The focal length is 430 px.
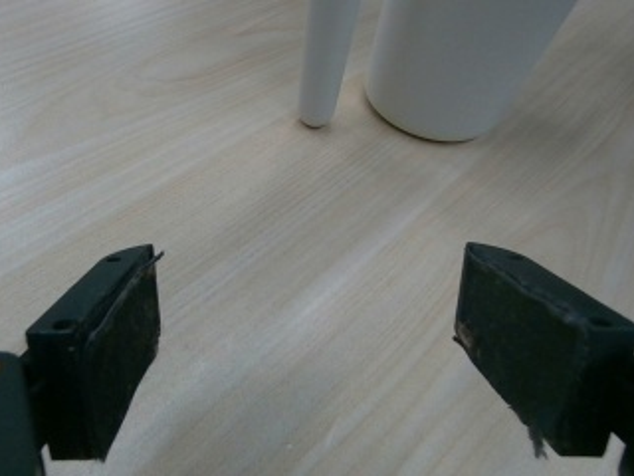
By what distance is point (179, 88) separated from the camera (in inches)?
8.29

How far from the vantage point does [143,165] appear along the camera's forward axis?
17.6cm

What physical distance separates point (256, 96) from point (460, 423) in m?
0.169

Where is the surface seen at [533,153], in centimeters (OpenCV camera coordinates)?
(10.6, -4.2, 22.3)

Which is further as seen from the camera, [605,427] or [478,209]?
[478,209]

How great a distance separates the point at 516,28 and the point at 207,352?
163 millimetres

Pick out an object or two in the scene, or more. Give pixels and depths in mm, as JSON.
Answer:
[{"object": "cup", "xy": [458, 60], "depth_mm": 182}]

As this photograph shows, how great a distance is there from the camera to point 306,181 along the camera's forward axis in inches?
7.33

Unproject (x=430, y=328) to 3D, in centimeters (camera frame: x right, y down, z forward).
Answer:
(3.9, 3.1, 15.4)

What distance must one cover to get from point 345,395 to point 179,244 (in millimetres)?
79

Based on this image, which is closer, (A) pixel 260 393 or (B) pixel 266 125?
(A) pixel 260 393

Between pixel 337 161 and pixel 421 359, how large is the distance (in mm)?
94

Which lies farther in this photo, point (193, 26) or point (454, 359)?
point (193, 26)

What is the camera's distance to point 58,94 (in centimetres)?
19.5

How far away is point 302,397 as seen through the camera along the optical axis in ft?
0.432

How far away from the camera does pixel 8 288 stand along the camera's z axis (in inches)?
5.28

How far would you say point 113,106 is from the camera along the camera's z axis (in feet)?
0.640

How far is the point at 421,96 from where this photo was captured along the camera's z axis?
0.650 ft
